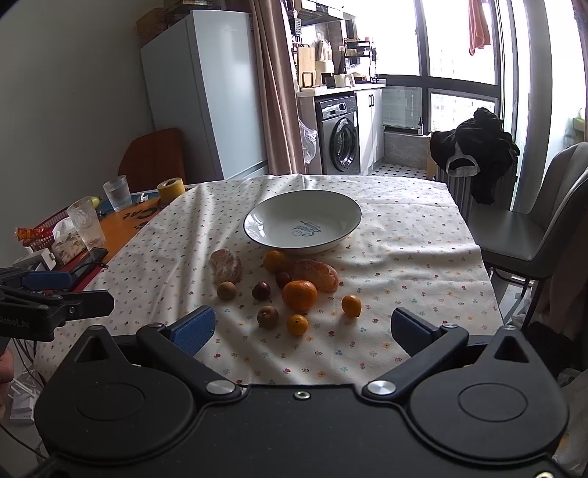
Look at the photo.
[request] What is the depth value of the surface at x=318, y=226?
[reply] 0.508 m.
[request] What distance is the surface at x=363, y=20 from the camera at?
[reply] 2.250 m.
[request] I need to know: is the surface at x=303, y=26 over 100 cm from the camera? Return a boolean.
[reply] True
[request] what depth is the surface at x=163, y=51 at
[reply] 1.007 m.
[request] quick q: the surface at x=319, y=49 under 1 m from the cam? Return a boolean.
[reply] False
